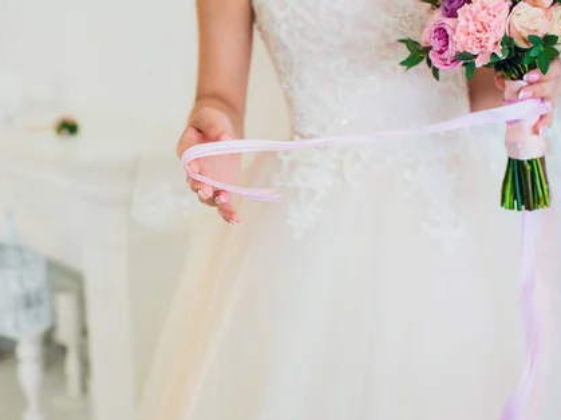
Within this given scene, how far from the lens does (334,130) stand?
99cm

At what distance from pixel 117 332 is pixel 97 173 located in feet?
1.18

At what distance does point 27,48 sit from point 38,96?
0.52 ft

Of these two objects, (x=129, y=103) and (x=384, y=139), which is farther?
(x=129, y=103)

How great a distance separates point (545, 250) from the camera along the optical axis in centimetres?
89

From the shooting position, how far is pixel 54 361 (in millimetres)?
2270

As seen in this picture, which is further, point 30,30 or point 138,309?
point 30,30

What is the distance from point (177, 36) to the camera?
1.66m

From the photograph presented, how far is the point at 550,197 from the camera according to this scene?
0.87 meters

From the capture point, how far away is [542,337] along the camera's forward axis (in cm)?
88

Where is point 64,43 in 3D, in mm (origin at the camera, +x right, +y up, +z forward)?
(-593, 458, 2024)

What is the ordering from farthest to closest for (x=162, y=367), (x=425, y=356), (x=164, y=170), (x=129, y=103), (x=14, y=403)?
(x=14, y=403) → (x=129, y=103) → (x=164, y=170) → (x=162, y=367) → (x=425, y=356)

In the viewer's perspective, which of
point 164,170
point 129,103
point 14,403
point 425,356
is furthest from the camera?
point 14,403

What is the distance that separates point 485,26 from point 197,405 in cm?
61

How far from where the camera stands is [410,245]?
930 mm

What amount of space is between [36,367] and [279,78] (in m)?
1.09

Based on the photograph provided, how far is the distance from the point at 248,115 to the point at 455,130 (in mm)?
571

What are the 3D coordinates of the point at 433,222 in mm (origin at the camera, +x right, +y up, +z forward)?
(193, -16, 928)

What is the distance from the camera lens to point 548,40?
71cm

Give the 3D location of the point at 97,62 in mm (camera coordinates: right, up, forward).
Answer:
(-475, 383, 1905)

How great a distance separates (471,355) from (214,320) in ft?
1.18

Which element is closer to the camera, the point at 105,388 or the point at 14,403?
the point at 105,388

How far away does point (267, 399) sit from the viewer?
91cm
